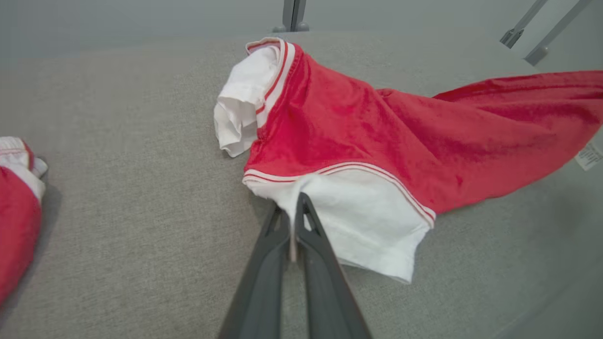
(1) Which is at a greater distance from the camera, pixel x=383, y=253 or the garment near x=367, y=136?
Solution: garment near x=367, y=136
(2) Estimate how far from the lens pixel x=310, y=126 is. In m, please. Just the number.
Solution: 0.207
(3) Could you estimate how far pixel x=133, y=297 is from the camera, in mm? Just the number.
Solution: 163
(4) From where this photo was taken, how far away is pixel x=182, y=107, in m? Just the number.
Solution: 0.265
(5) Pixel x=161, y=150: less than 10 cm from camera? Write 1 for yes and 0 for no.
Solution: 0
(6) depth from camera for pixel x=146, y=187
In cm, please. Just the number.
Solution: 20.7
